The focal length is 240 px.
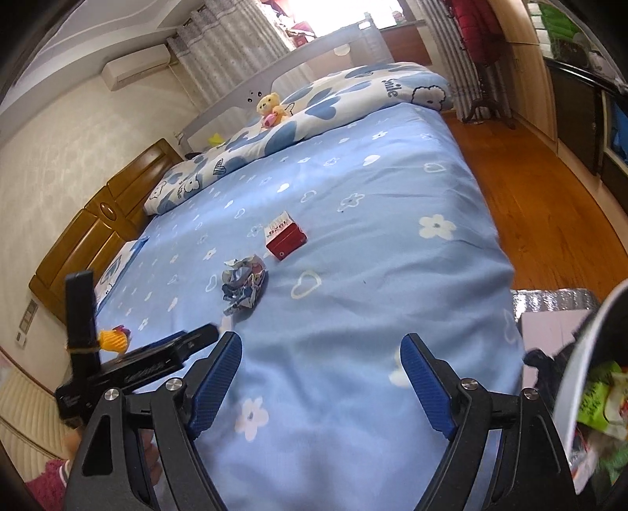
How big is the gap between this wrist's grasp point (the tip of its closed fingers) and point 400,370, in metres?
0.065

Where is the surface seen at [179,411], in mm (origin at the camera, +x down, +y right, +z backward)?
(47, -46, -61)

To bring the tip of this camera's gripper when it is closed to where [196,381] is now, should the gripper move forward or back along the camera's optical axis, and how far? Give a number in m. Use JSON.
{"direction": "back", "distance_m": 0.055}

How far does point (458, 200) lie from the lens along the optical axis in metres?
0.252

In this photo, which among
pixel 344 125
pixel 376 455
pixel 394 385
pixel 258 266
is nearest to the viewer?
pixel 376 455

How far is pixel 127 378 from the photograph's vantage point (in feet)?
0.336

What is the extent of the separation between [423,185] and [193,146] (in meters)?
2.056

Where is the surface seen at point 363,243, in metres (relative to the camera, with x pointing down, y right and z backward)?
(-0.026, 0.047, -0.248)

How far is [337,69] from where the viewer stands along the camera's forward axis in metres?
1.008

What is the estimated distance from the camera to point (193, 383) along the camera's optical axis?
0.239 ft

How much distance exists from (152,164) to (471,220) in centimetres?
213.0

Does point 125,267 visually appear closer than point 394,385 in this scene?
No

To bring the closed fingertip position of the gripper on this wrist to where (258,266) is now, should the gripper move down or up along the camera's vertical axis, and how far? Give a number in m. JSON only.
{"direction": "up", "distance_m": 0.040}

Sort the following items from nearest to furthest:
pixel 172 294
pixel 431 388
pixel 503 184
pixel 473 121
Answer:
pixel 431 388, pixel 172 294, pixel 503 184, pixel 473 121

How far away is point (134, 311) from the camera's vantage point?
0.553 m

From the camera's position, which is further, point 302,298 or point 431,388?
point 302,298

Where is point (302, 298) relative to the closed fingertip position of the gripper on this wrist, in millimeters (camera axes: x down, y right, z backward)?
(-8, -17, -103)

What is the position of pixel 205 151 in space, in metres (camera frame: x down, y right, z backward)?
(-0.970, -0.928, -1.672)

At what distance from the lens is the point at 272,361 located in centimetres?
19.6

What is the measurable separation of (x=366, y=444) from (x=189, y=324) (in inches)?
12.58

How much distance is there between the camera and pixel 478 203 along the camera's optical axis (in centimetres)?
27.9

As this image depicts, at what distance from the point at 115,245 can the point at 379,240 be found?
1.781 metres

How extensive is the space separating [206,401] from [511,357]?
0.748ft

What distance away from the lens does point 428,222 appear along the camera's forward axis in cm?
22.8

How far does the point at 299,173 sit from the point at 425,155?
316 mm

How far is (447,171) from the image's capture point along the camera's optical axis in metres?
0.292

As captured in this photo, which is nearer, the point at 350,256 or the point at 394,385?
the point at 394,385
